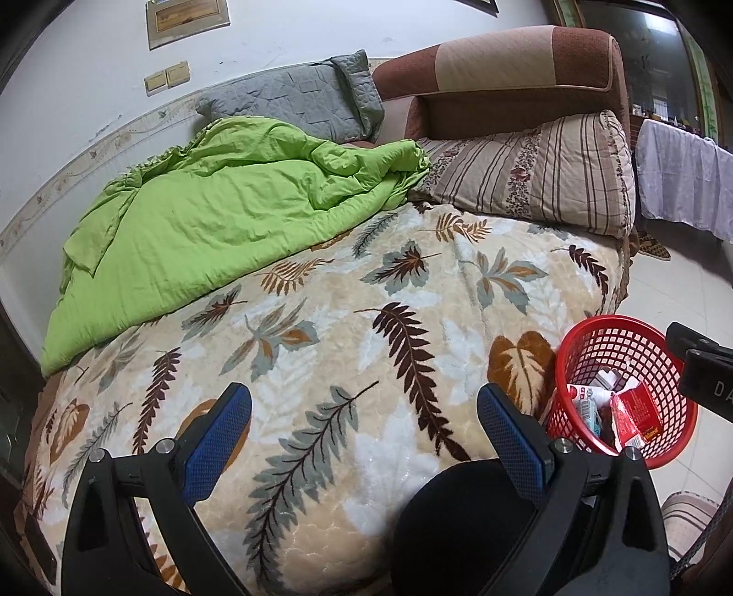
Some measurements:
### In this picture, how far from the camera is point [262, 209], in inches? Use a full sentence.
From the viewpoint of this photo, point [262, 209] is 26.6 inches away.

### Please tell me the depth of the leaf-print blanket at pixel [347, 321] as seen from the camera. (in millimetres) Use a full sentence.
Measured from the camera, the leaf-print blanket at pixel [347, 321] is 387 millimetres away.

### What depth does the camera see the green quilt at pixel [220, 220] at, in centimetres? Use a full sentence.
The z-distance from the camera to the green quilt at pixel [220, 220] is 62.2 centimetres.

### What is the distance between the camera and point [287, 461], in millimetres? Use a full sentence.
Along the camera's viewing axis, point [287, 461] is 226 millimetres out.

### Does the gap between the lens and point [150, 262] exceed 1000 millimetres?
No

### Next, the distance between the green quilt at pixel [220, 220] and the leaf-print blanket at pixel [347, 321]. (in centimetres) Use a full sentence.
The distance separating the green quilt at pixel [220, 220] and the leaf-print blanket at pixel [347, 321] is roughly 47.9 centimetres.

